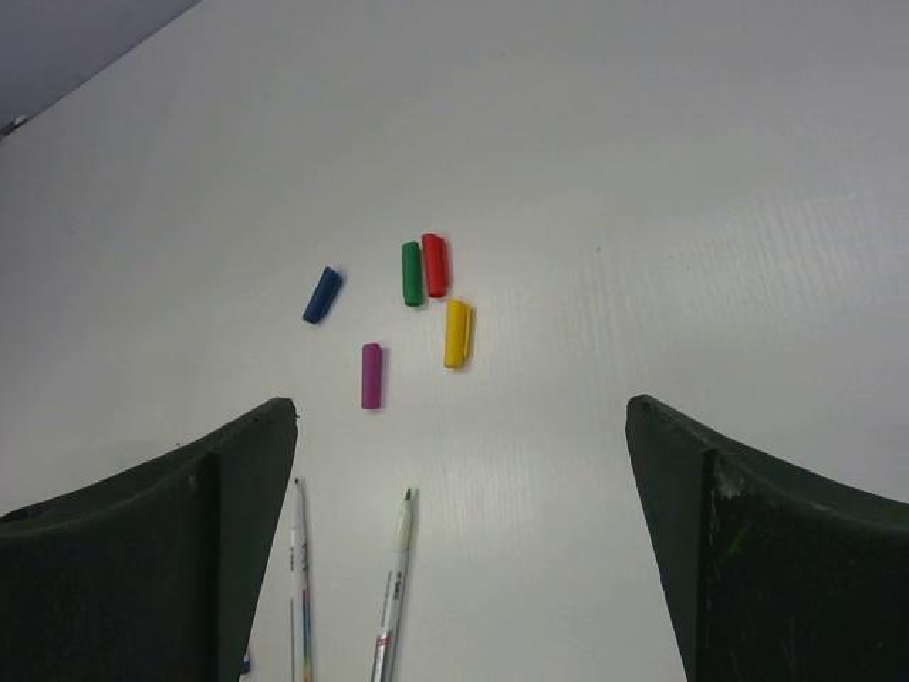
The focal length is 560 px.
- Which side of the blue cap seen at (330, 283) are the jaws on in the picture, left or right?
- Right
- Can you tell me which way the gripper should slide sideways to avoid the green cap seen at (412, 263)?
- Right
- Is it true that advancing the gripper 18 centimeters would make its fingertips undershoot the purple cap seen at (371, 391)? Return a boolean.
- False
